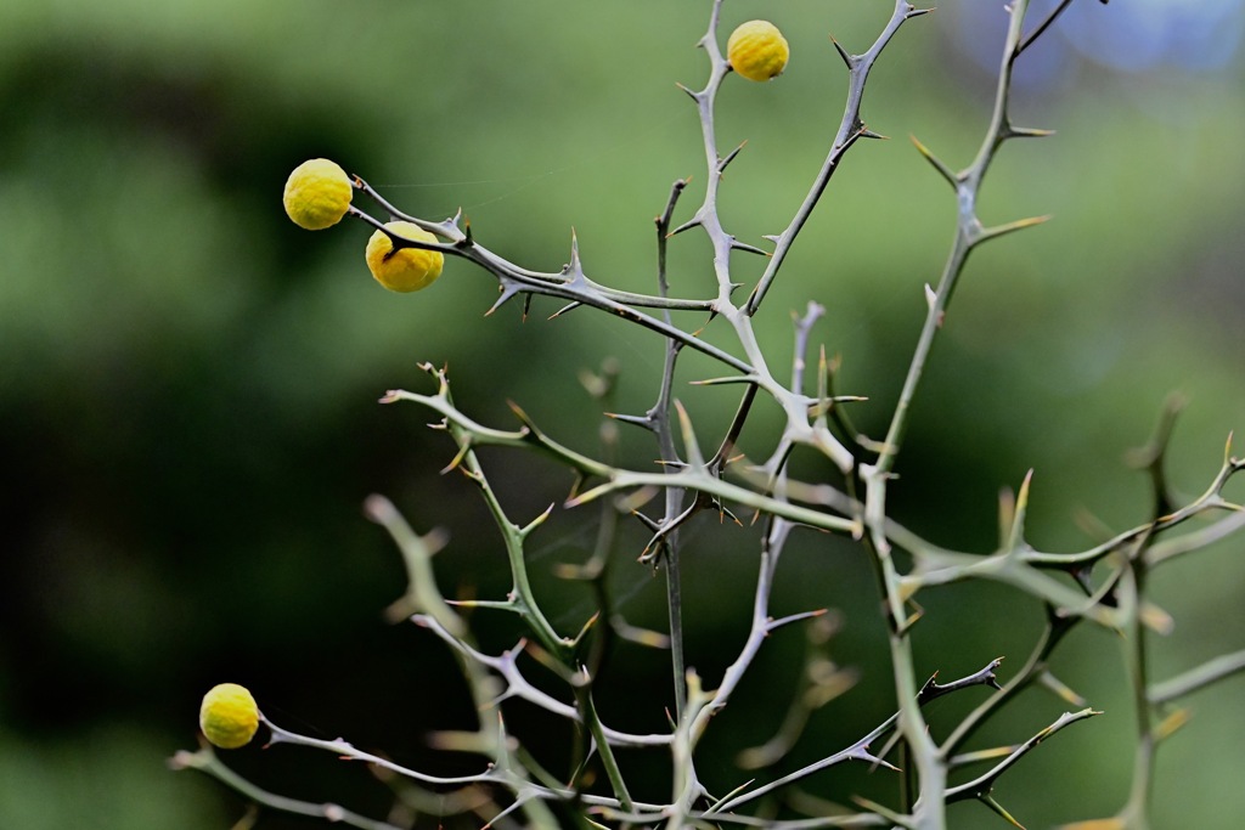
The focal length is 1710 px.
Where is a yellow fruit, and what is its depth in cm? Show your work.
Position in the image: (404, 259)
Opposite edges: (367, 246), (439, 272)
Apparent size = sqrt((439 - 367)^2 + (272 - 246)^2) = 77 px
Physical size: about 3.7 cm
Depth = focal length * physical size / apparent size = 1710 * 3.7 / 77 = 82.2 cm
